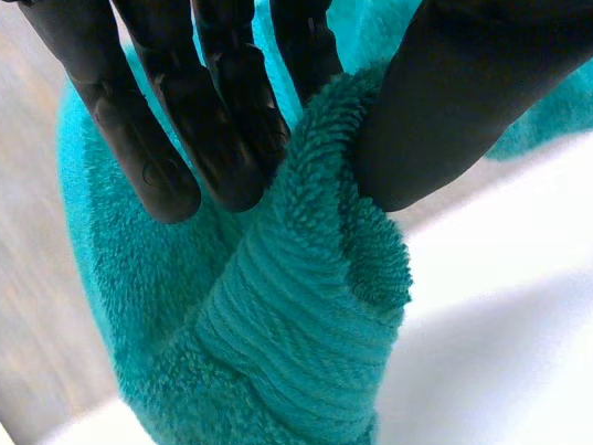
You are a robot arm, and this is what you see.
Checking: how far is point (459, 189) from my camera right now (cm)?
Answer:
Depth: 74 cm.
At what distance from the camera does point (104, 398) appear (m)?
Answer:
The camera is 0.64 m from point (104, 398).
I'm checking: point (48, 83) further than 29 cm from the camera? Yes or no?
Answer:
yes
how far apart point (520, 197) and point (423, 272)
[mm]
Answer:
Approximately 223 mm.
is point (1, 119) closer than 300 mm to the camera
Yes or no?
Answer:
no
